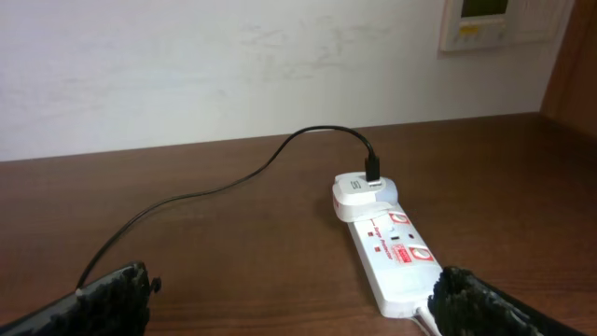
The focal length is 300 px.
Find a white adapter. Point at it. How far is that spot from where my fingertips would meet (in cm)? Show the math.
Where the fingertips would meet: at (295, 278), depth ≈ 9.5 cm
White adapter: at (403, 270), depth ≈ 26.8 cm
Ahead = object depth - fingertip depth = 26.8 - 9.5 = 17.3 cm
Right of the fingertips ≈ 9.5 cm
Down from the fingertips ≈ 5.7 cm
Total distance = √(ahead² + right² + down²) = √(17.3² + 9.5² + 5.7²) = 20.5 cm
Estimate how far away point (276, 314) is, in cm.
26.9
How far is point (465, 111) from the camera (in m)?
0.618
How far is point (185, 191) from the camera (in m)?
0.458
